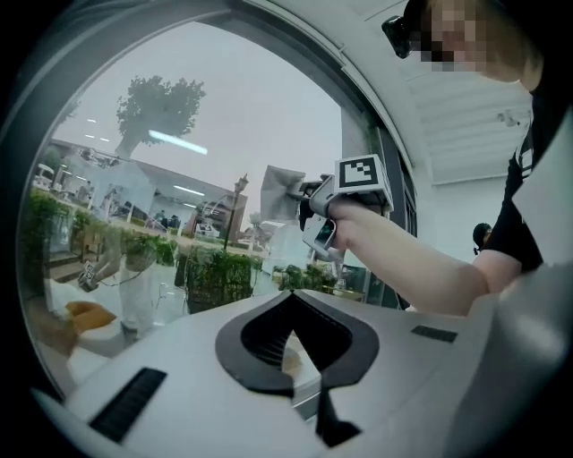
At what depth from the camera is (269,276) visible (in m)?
0.611

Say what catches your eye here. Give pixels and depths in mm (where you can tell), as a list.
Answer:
- glass (179,179)
- cloth (279,186): 296 mm

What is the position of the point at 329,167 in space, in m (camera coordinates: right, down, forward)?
(0.284, -0.408, 0.890)

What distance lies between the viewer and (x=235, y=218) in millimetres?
540

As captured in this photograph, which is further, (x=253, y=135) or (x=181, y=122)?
(x=253, y=135)

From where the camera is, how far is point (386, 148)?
975 millimetres

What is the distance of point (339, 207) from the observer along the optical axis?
0.187 metres

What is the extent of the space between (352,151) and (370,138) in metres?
0.386

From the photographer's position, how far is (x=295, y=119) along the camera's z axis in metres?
0.740

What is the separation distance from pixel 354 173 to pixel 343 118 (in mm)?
1309

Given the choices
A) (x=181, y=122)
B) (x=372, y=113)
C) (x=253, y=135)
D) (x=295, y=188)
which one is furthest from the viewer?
(x=372, y=113)

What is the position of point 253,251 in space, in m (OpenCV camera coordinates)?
(-0.153, 0.116, 0.575)

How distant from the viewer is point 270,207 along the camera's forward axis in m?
0.297

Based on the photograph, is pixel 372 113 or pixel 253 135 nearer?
pixel 253 135

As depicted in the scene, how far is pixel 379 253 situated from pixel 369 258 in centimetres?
1.5

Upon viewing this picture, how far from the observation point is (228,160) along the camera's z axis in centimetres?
52.4

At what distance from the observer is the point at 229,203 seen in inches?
20.78

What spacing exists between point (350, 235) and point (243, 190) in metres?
0.505
